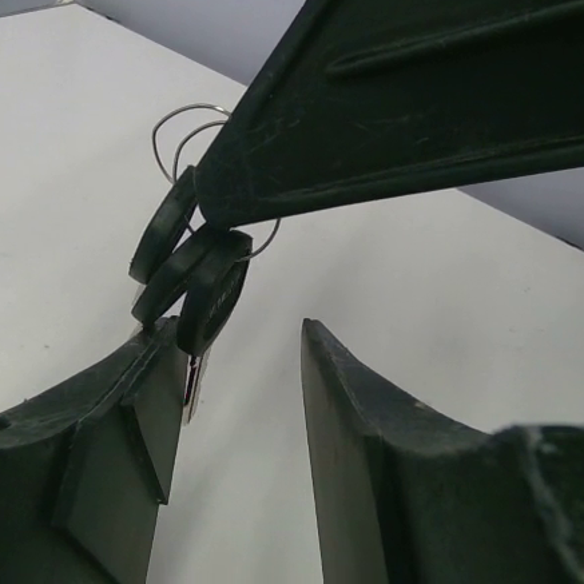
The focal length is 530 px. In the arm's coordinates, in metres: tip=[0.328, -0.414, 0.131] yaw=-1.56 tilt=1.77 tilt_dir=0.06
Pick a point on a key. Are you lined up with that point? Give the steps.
Key: at (165, 230)
Spot straight below the gripper: (171, 511)
Offset right in the image ≈ -0.027 m
Offset up in the image ≈ -0.010 m (as if seen from straight overhead; perspective puts the point's pixel above the landing spot)
Image right, in the arm's axes = (cos(yaw), sin(yaw)) = (cos(-1.56), sin(-1.56)) = (0.011, -1.000)
Image up, in the arm's axes = (-sin(yaw), cos(yaw)) = (1.000, 0.011)
Move = offset right * image right + offset up * image up = -0.027 * (0.011, -1.000) + (-0.010) * (1.000, 0.011) = (-0.010, 0.027) m
New position = tip + move = (0.328, -0.414) + (-0.010, 0.027) = (0.318, -0.387) m
Length of the move = sqrt((-0.010)^2 + 0.027^2) = 0.029 m
Lined up (within 0.02 m)? 0.029 >= 0.02, so no
